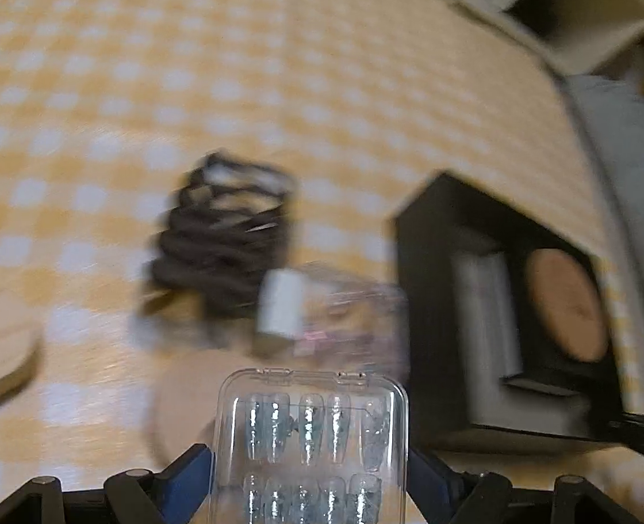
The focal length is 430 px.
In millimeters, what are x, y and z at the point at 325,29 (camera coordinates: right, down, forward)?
(5, -243, 399)

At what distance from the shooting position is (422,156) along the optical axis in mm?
374

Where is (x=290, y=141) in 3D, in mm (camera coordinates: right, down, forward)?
(-22, -90, 309)

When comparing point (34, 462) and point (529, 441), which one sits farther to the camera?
point (529, 441)

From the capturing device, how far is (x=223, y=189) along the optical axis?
0.214 m

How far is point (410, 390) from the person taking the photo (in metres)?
0.237

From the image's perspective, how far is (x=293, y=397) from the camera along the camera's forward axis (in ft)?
0.424

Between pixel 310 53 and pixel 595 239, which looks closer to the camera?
pixel 310 53

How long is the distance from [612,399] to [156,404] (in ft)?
1.089

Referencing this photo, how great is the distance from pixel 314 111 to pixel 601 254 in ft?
1.346

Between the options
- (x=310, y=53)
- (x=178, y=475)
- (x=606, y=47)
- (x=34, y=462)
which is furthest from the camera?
(x=606, y=47)

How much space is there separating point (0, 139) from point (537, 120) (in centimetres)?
62.1

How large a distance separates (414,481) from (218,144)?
0.239 meters

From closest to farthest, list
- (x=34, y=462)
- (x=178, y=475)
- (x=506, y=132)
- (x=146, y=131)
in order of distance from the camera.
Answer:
1. (x=178, y=475)
2. (x=34, y=462)
3. (x=146, y=131)
4. (x=506, y=132)

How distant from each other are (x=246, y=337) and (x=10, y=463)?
5.42 inches

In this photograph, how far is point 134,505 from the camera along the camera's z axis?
0.241 ft

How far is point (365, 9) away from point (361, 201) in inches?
11.82

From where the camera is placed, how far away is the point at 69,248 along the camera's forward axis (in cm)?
20.0

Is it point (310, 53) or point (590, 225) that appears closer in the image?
point (310, 53)

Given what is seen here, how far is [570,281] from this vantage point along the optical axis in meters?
0.304

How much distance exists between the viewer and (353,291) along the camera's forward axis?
0.899 feet

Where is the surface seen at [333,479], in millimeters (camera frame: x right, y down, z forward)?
(4, 65, 119)

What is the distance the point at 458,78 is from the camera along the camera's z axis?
0.475 m
